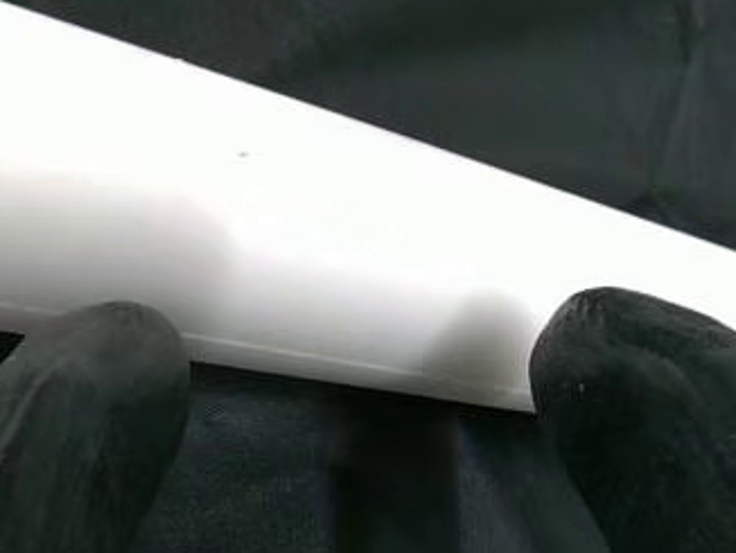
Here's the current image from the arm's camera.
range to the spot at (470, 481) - 0.136 metres
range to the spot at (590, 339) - 0.092 metres
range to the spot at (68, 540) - 0.063 metres
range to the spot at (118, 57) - 0.103 metres
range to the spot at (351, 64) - 0.169 metres
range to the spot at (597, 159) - 0.199 metres
